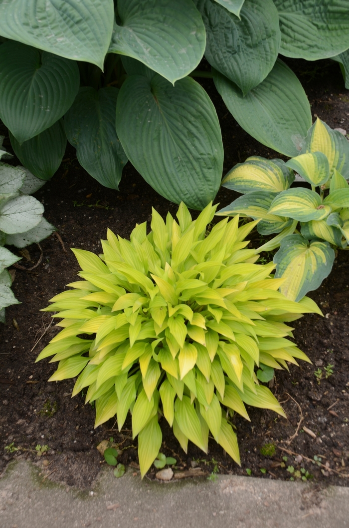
**Which is farther away in this picture, the variegated leaf with yellow margin at (257, 211) or the rosette of leaves at (175, 330)?**
The variegated leaf with yellow margin is the farther one.

**Less than 400 millimetres from the camera: is that where the yellow-green pointed leaf at (259, 176) is? True or false?**
False.

**If I'm looking through this camera, how far away is the large blue-green hosta leaf at (171, 137)?**
Estimated at 860 millimetres.

**What's the camera's distance to the twig on soil at (299, 422)?**
It's roughly 792 millimetres from the lens.

**Going by depth from the camera, is the surface at (18, 310) the nearer one relative to the surface at (232, 1)? True or false?**
False.

**distance from camera to the surface at (10, 186)?**
Its depth is about 856 millimetres.

**Determine whether the surface at (206, 340) is positioned at a distance of less than 420 millimetres from the camera. True or false?**
False.

